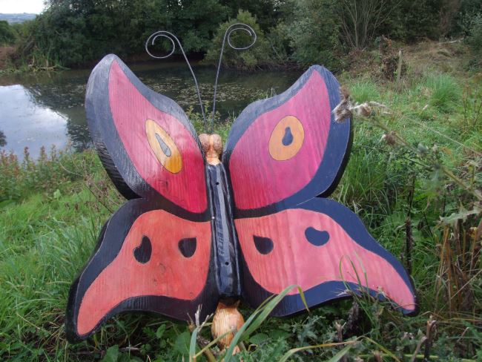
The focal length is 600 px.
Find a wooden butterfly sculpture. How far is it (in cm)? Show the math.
Position in the image: (223, 208)
Edges: (119, 191), (401, 265)
Size in the image = √((401 − 119)² + (265 − 191)²) = 292 px
True size ≈ 83.8 cm
Distance = focal length × true size / size in the image = 600 × 83.8 / 292 = 172.2 cm
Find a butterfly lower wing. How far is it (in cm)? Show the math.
Position in the image: (318, 259)
Edges: (239, 242), (408, 277)
Size in the image = √((408 − 239)² + (277 − 242)²) = 173 px
True size ≈ 47.8 cm
Distance = focal length × true size / size in the image = 600 × 47.8 / 173 = 165.8 cm
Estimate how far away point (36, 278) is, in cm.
211.1
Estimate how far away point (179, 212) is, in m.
1.725
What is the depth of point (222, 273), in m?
1.710
